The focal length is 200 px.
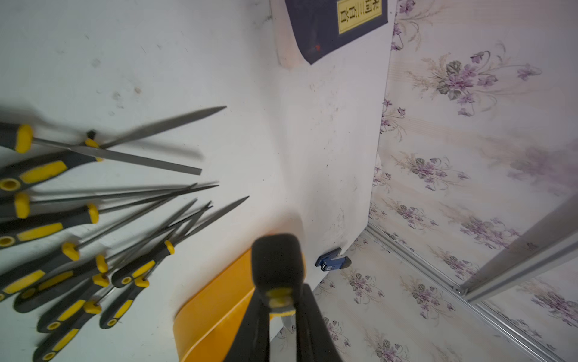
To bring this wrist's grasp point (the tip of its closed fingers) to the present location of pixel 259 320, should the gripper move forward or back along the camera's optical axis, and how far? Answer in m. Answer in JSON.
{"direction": "back", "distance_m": 0.025}

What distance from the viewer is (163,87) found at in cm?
17.9

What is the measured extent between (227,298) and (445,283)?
865 millimetres

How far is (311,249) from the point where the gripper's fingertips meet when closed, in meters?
0.51

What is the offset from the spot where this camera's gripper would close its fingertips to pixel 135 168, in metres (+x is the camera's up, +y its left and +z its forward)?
(0.059, 0.144, 0.098)

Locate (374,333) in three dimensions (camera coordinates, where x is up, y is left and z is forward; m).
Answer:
(-0.547, -0.332, 0.760)

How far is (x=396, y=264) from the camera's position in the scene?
2.910 ft

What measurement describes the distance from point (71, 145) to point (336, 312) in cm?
94.0

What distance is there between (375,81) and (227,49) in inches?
12.85

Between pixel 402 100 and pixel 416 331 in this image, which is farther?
pixel 416 331

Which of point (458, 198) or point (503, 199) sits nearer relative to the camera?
point (503, 199)

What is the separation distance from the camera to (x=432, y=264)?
0.80m

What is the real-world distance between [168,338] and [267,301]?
39.0cm

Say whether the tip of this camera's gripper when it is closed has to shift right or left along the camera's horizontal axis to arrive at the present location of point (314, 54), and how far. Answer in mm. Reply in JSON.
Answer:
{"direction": "right", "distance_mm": 34}

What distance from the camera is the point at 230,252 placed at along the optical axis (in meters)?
0.34

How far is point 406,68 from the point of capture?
43.5 centimetres

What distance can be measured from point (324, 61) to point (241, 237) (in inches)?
11.40

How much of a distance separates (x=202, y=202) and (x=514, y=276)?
0.76 meters

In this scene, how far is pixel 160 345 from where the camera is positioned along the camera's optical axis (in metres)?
0.33

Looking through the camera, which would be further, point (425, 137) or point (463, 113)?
point (425, 137)

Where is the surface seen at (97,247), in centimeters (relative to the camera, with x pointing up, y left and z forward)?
(-6.5, 19.0, 20.3)

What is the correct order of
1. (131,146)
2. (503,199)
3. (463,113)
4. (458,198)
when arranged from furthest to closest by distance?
(458,198), (503,199), (463,113), (131,146)

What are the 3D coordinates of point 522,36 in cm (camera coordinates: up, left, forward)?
(19.5, -34.9, 29.7)

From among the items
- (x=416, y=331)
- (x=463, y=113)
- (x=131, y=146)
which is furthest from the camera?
(x=416, y=331)

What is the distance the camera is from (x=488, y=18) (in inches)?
12.18

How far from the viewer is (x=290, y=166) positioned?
347 mm

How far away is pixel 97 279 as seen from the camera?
0.21 m
